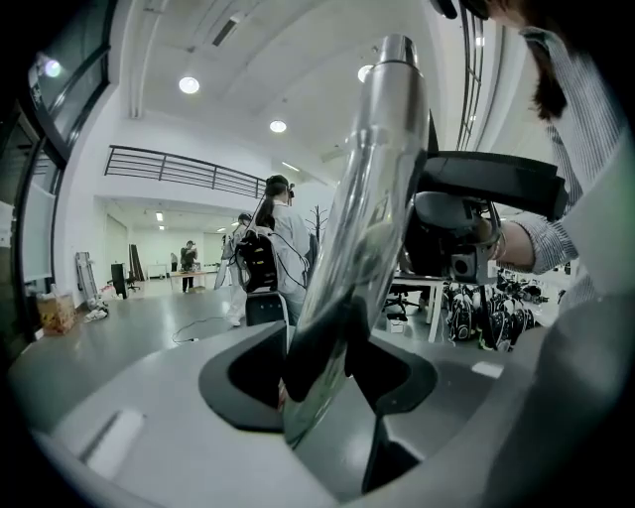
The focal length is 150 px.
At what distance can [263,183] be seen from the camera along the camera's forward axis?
17.218 ft

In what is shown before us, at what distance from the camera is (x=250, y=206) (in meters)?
4.691

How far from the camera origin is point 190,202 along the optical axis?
321.0cm

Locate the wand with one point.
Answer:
[361, 228]

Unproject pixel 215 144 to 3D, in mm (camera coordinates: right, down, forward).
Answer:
(-3232, -3438, 3641)

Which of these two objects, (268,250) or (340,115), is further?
(340,115)

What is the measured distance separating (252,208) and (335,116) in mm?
4401

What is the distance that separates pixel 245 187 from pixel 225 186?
0.732m

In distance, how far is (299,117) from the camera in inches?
164.29

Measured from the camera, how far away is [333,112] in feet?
13.127

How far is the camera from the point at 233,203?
4.206 metres

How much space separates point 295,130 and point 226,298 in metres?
6.095

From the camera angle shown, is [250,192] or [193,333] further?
[250,192]

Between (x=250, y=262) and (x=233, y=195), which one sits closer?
(x=250, y=262)

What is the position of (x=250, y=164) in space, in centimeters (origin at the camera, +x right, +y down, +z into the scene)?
(-244.2, -322.6, 480.8)

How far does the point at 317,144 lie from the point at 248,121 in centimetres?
302.6

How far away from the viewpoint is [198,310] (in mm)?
2195

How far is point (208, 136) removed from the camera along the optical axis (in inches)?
133.28
